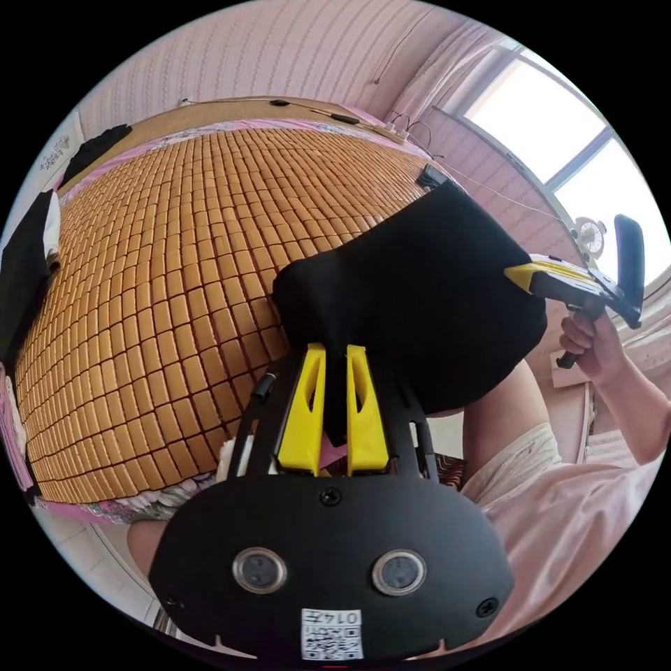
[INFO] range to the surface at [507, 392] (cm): 28.7
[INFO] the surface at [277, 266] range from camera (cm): 24.5
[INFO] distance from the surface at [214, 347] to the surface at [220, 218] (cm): 21.6
